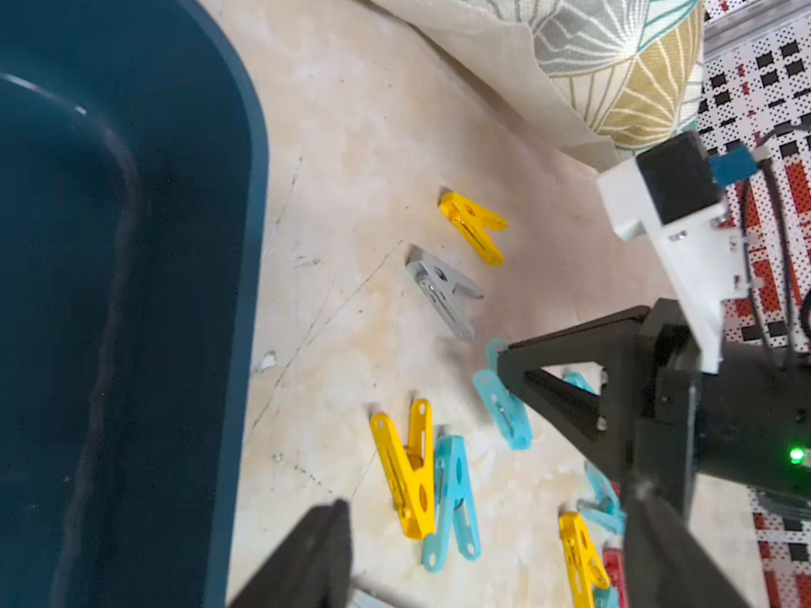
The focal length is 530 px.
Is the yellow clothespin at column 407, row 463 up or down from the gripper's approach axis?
Down.
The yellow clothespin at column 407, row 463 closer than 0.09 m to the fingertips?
No.
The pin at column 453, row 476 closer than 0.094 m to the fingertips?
No.
